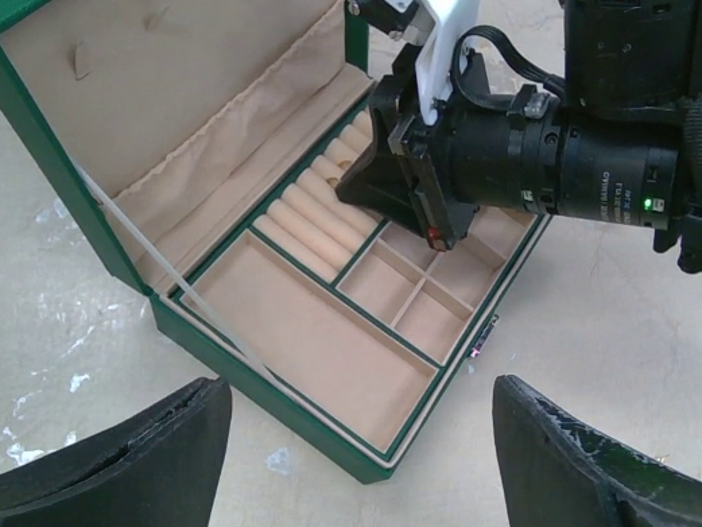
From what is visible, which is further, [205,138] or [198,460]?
[205,138]

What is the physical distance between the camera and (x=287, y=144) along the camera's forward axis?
39.4cm

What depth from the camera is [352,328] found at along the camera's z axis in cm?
36.3

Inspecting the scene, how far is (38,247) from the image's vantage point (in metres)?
0.39

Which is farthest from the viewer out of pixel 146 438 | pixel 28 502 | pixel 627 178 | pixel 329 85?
pixel 329 85

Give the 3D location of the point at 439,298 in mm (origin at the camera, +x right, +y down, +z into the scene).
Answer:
(60, 24, 382)

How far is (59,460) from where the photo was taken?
9.0 cm

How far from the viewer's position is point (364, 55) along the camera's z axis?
1.392ft

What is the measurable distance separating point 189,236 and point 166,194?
35mm

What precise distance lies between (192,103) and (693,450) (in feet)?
1.44

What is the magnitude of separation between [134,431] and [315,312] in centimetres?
26.4

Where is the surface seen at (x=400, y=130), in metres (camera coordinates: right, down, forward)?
(0.023, -0.061, 0.268)

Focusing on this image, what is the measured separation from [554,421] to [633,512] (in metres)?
0.04

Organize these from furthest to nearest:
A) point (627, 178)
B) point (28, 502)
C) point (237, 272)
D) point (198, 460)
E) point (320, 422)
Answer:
1. point (237, 272)
2. point (320, 422)
3. point (627, 178)
4. point (198, 460)
5. point (28, 502)

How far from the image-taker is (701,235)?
21.5 cm

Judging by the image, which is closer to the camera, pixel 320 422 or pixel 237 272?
pixel 320 422

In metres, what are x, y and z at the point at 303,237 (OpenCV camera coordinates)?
(-0.029, -0.016, 0.373)

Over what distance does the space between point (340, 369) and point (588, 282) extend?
24.2cm

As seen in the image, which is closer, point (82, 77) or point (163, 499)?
point (163, 499)

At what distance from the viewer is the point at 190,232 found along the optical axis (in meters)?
0.35

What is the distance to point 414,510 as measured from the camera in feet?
1.22

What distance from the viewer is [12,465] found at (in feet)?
1.11

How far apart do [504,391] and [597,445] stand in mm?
41
